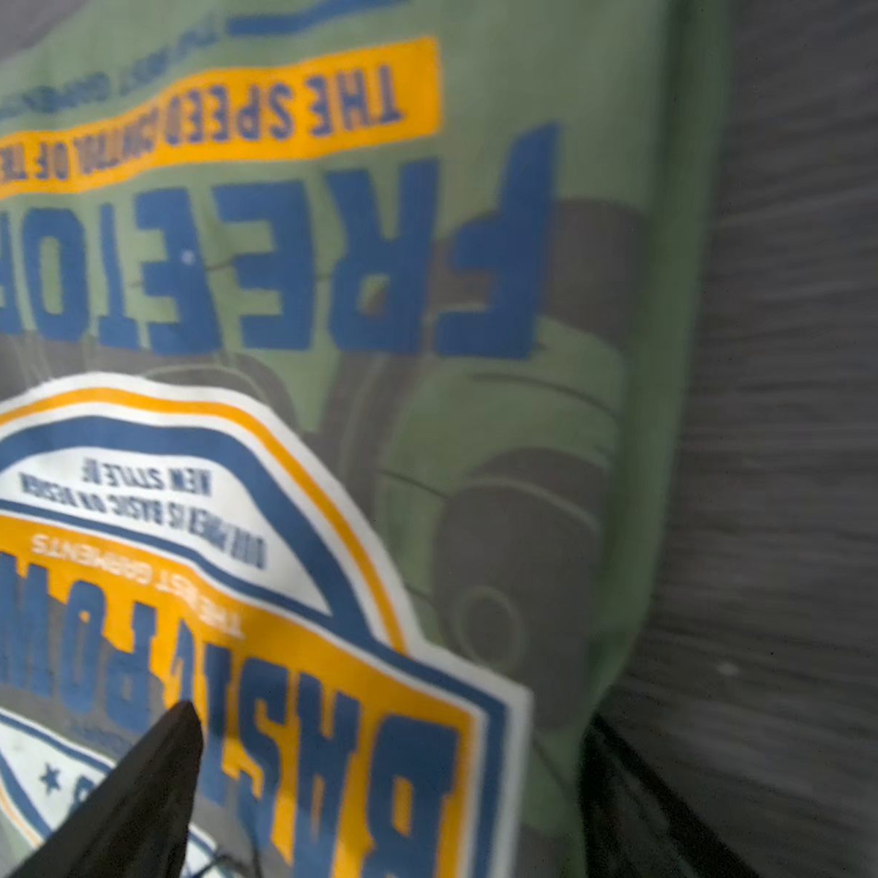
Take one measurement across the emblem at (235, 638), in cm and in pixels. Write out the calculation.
Physical span: about 7.8 cm
Opposite edges: (215, 806), (264, 405)
Span in pixels = sqrt((264 - 215)^2 + (806 - 405)^2) = 404 px
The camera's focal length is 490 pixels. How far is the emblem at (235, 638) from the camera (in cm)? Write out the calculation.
Depth = focal length * physical span / span in pixels = 490 * 7.8 / 404 = 9.5 cm
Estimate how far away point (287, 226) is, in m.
0.079
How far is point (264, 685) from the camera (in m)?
0.097
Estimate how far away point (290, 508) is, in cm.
9.1
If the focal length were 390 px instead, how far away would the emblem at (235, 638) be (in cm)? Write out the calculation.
Depth = focal length * physical span / span in pixels = 390 * 7.8 / 404 = 7.5 cm
